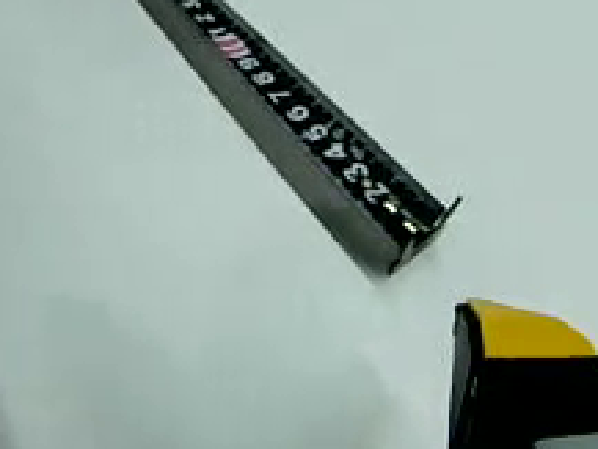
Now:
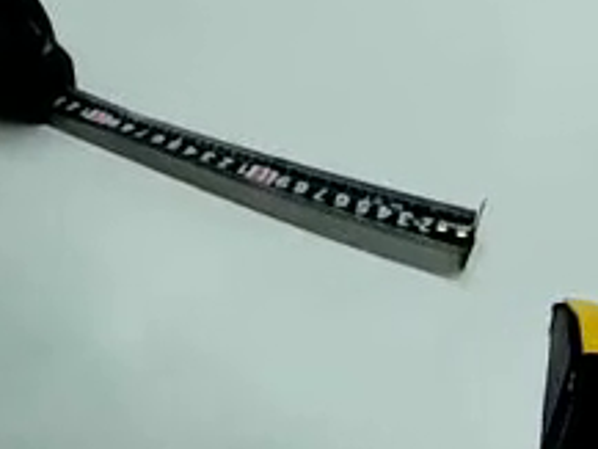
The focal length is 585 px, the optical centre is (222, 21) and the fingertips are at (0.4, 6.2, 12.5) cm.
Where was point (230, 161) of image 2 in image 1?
[210, 18]
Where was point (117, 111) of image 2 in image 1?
out of view
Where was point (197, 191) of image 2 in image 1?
[162, 36]
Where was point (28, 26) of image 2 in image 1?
out of view
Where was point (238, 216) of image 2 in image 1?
[187, 80]
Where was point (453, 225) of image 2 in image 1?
[406, 211]
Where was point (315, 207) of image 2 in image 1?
[266, 109]
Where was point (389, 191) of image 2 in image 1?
[358, 130]
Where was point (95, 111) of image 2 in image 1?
out of view
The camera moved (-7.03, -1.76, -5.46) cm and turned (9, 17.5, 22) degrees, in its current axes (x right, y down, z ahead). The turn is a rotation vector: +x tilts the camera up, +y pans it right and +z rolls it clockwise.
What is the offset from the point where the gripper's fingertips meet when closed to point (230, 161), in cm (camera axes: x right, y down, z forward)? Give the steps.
Same point in image 1: (210, 18)
Lens distortion: small
Corrected for the turn = (210, 18) rotated by (-9, -17.5, -22) degrees = (45, 152)
Shift in x = 45 - 230 = -185 px
Pixels from centre = 45 - 222 = -177 px
Depth = (focal length * move right - pixels from centre * move ahead) / shift = (585 * (-7.03) - (-177) * (-5.46)) / (-185) = (-4112.55 - 966.42) / (-185) = -5078.97 / (-185) = 27.5 cm
Right of the camera = (x - centre x) * depth / focal length = (230 - 222) * 27.5 / 585 = 0.4 cm
Down from the camera = (y - centre y) * depth / focal length = (161 - 21) * 27.5 / 585 = 6.6 cm
From the fingertips = (right, down, depth) - fingertips = (0.4, 6.6, 27.5) - (0.4, 6.2, 12.5) = (0.0, 0.4, 15.0) cm
Between the fingers? no
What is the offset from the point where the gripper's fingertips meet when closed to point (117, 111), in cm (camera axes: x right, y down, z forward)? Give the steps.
Same point in image 1: out of view, so can't triangulate
Estimated depth ≈ 31.4 cm
Right of the camera = (x - centre x) * depth / focal length = (117 - 222) * 31.4 / 585 = -5.6 cm
Down from the camera = (y - centre y) * depth / focal length = (111 - 21) * 31.4 / 585 = 4.8 cm
From the fingertips = (right, down, depth) - fingertips = (-5.6, 4.8, 31.4) - (0.4, 6.2, 12.5) = (-6.0, -1.4, 18.9) cm
Between the fingers? no
